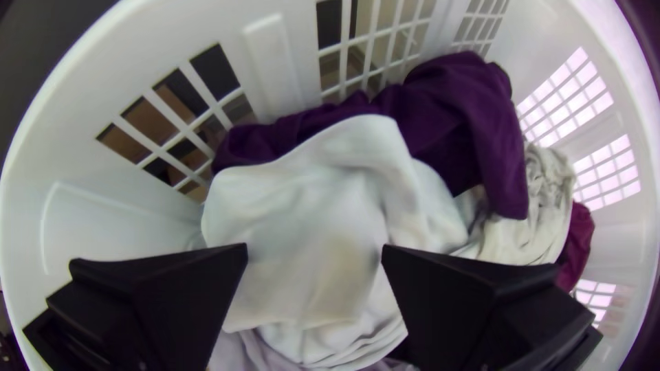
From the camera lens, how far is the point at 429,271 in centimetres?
6.9

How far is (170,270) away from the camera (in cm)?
5.2

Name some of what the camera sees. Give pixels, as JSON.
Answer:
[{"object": "bunched purple cloth", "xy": [454, 116]}, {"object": "crumpled cream cloth", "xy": [529, 227]}, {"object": "bunched white cloth", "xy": [309, 220]}]

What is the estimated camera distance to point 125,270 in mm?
45

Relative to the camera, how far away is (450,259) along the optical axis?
2.62 inches

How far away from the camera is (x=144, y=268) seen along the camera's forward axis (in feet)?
0.161
